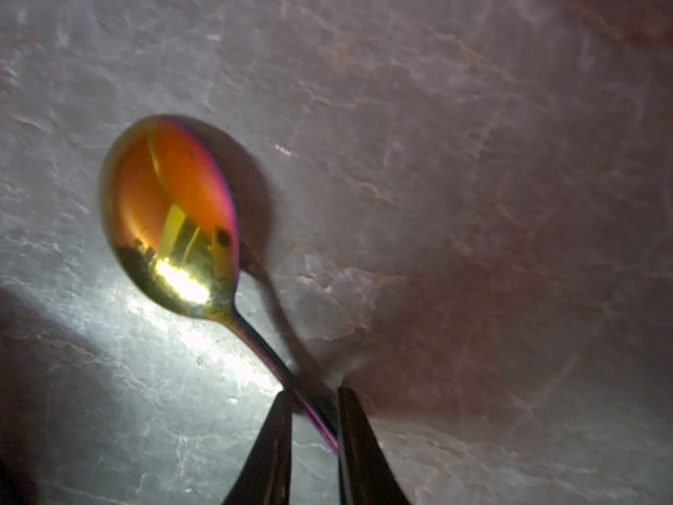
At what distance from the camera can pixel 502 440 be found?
0.331 ft

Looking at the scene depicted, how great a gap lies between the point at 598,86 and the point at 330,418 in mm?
117

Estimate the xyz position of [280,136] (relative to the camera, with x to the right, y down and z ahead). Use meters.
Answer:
(-0.016, -0.030, 0.078)

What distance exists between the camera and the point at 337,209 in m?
0.08

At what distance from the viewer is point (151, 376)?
0.318 ft

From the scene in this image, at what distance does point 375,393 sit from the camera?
0.319 ft

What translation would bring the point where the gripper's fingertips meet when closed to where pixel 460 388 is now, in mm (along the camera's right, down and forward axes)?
(47, -8, 1)

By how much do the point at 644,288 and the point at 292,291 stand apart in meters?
0.10

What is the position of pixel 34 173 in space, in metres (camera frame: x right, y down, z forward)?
(-0.094, -0.023, 0.080)

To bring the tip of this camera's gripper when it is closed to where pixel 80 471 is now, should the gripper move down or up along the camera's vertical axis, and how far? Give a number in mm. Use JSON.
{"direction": "down", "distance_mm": 34}

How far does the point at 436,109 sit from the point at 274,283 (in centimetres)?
6.5

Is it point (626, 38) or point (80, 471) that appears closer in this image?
point (626, 38)

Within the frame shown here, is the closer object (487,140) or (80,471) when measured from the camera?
(487,140)

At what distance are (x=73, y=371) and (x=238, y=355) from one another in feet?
0.21

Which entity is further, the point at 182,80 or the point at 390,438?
the point at 390,438

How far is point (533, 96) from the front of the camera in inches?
3.00

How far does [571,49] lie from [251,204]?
0.294 feet

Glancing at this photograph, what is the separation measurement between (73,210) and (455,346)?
127 millimetres

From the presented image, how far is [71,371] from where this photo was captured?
9.7cm

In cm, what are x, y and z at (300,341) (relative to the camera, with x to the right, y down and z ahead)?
(-1.2, 2.7, 9.3)

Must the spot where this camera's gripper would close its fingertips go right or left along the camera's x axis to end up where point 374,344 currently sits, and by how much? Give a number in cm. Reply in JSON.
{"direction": "right", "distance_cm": 1.9}

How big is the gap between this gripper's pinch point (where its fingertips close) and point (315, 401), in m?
0.003

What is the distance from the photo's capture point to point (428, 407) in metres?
0.10

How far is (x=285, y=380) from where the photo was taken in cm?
9.5

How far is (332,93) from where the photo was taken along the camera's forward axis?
0.08 meters
